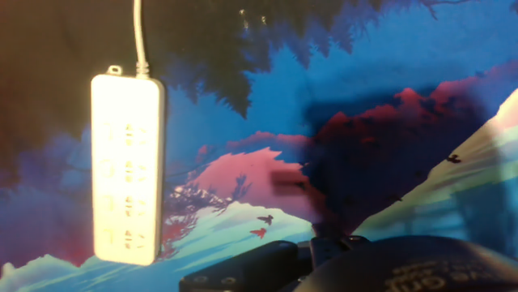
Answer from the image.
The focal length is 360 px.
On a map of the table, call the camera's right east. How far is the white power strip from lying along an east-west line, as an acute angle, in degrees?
84

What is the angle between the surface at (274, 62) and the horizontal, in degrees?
0

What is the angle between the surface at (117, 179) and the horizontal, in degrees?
0

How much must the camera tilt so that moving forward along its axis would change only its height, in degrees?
15

